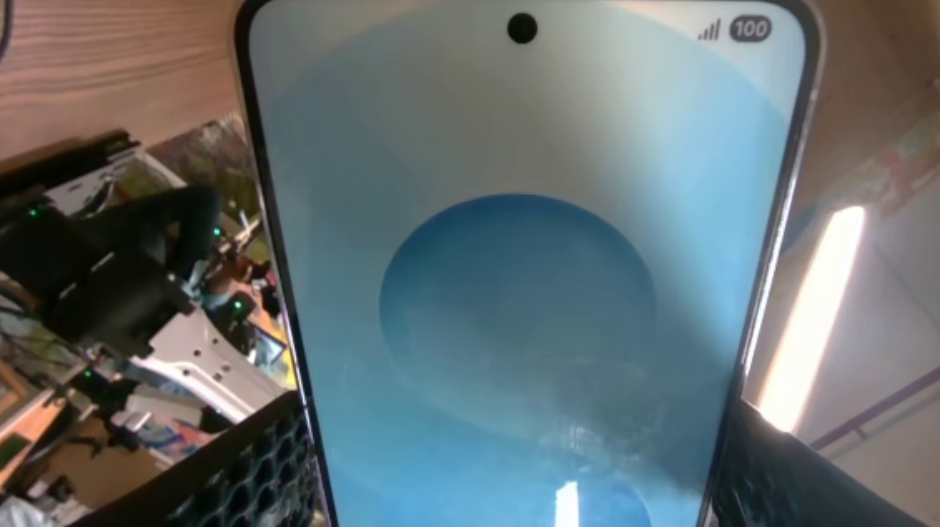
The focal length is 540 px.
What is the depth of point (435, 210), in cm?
7.6
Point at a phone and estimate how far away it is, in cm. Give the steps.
Position in the image: (526, 133)
Edge pixels: (273, 251), (776, 251)
Size in the image = 776 - 273 = 503 px
Real size ~ 7.2 cm
Depth = focal length * real size / size in the image = 540 * 7.2 / 503 = 7.7 cm
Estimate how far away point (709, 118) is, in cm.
6.9
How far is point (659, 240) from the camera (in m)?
0.08
